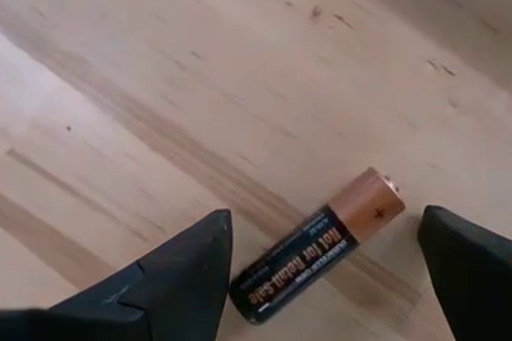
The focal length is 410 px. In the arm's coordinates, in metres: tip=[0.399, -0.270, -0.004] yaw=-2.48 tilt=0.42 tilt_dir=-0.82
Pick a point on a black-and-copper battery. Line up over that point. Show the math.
Black-and-copper battery: pixel (315, 247)
Going straight down, the gripper lands at: (333, 226)
Error right in the picture ≈ -0.004 m
Error up in the picture ≈ -0.004 m
Picture right, in the arm's axes = (cos(yaw), sin(yaw)) = (cos(-2.48), sin(-2.48)) = (-0.789, -0.614)
Picture up, in the arm's axes = (-sin(yaw), cos(yaw)) = (0.614, -0.789)
Move = error right × picture right + error up × picture up = -0.004 × (-0.789, -0.614) + (-0.004) × (0.614, -0.789) = (0.001, 0.006) m
Target = tip + move = (0.399, -0.270) + (0.001, 0.006) = (0.400, -0.264) m
Distance to move = √(0.001² + 0.006²) = 0.006 m
Lined up already (within 0.02 m)? 0.006 < 0.02, so yes
